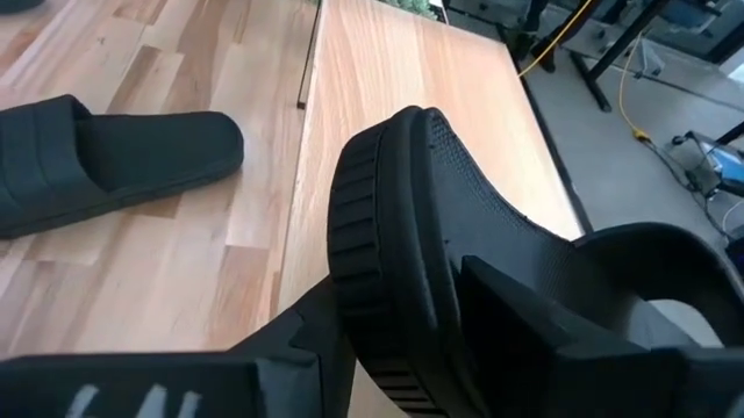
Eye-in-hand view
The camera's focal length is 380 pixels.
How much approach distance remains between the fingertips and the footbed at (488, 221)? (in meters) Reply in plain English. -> 0.029 m or so.
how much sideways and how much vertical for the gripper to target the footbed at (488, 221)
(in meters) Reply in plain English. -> About 0.028 m to the right and 0.004 m up.
